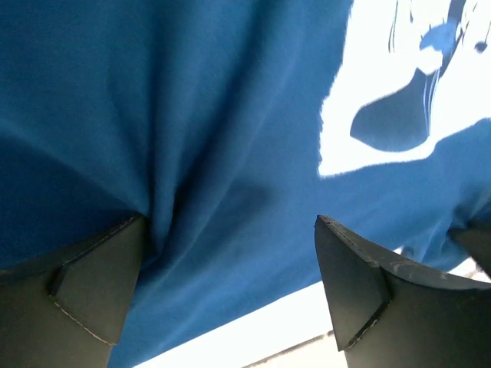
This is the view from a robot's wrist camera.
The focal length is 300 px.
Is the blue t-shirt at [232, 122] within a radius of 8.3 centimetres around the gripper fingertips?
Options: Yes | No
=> Yes
